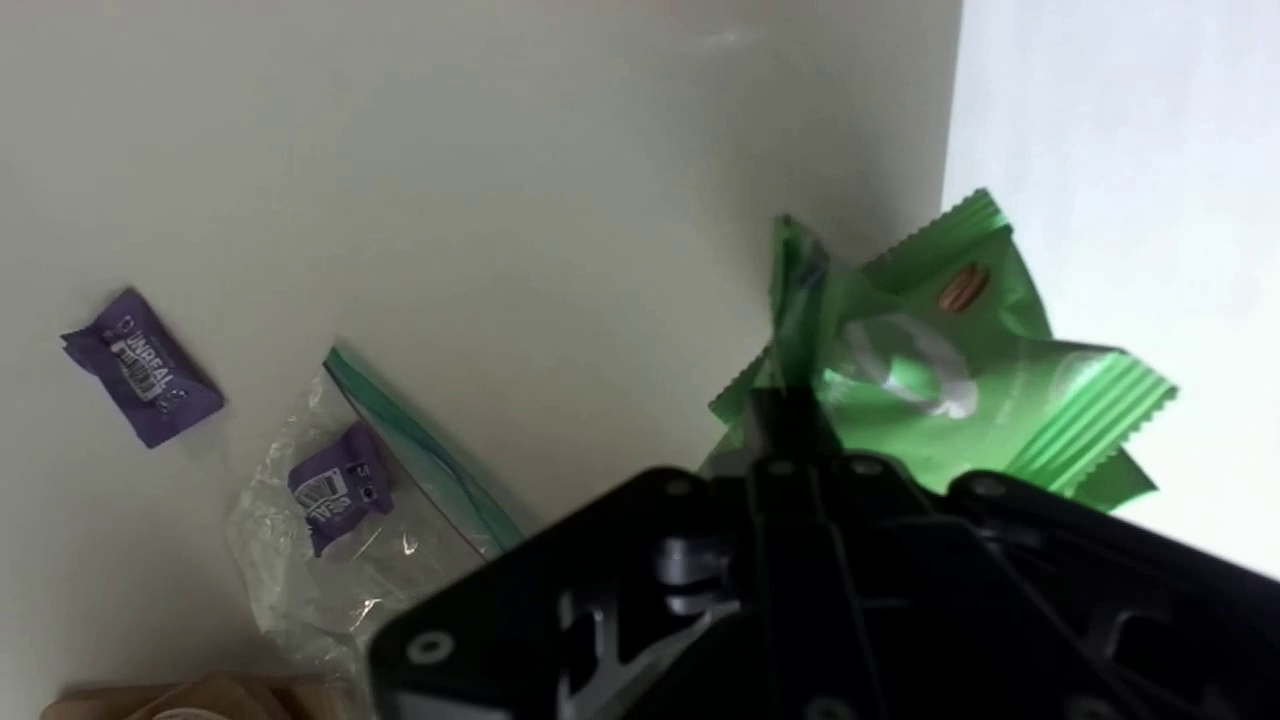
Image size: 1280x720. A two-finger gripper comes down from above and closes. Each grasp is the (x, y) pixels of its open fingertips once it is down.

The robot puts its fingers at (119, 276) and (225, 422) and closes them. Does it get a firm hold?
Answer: No

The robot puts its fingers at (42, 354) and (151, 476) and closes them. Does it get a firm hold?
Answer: No

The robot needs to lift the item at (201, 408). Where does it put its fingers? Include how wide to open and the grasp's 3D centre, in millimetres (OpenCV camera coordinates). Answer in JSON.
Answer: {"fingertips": [[78, 309], [195, 447]], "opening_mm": 90, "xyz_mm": [-263, 8, 380]}

